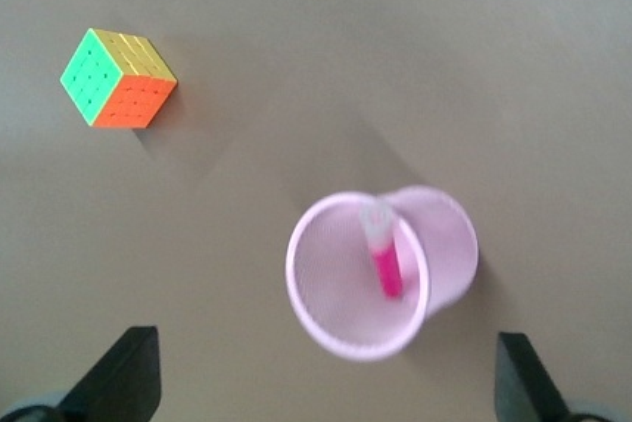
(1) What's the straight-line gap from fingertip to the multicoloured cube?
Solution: 36.7 cm
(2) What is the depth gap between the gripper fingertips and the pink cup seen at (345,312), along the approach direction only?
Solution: 18.3 cm
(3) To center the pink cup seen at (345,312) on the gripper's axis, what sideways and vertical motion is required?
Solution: left: 0.1 cm / down: 5.4 cm
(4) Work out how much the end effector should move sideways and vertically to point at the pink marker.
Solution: right: 1.8 cm / up: 1.4 cm
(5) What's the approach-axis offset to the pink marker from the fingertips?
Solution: 14.2 cm
